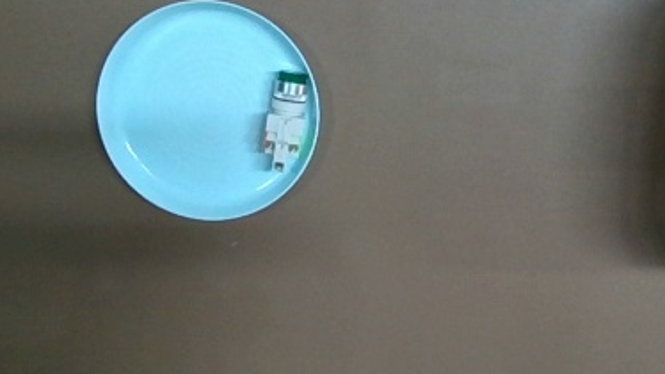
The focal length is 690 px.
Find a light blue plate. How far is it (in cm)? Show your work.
Pixel: (189, 73)
Edge pixels: (96, 110), (319, 110)
Size in the image = 319 - 96 = 223 px
Actual size ≈ 18.6 cm
Distance from the camera = focal length · actual size / size in the image = 690 · 18.6 / 223 = 57.6 cm
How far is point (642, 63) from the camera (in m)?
0.58
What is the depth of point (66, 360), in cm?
64.0
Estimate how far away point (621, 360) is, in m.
0.64
